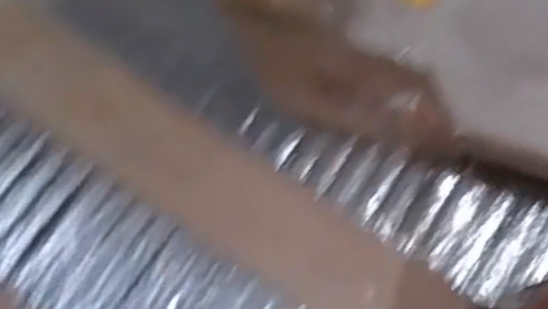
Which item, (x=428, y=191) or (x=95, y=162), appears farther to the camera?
(x=95, y=162)

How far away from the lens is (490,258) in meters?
0.619

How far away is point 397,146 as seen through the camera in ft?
2.178

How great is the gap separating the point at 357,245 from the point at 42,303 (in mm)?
258

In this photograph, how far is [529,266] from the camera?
0.606 metres

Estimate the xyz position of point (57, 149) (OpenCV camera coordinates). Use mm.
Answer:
(-183, -7, 733)

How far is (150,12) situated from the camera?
766 mm

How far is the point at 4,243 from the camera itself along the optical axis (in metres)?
0.714

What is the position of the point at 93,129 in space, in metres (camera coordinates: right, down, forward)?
(-0.155, -0.024, 0.734)

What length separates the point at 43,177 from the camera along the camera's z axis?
0.729 meters

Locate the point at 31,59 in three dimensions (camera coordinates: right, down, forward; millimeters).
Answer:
(-216, -89, 762)

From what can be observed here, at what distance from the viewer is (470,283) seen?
617 millimetres

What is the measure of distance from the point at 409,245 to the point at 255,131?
0.167 meters

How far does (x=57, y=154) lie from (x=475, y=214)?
1.203ft

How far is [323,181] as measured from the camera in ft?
2.221

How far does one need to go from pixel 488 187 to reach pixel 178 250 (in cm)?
26.3

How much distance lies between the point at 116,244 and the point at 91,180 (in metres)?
0.062

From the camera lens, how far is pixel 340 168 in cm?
67.5

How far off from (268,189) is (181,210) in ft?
0.247

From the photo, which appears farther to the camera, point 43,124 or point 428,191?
point 43,124
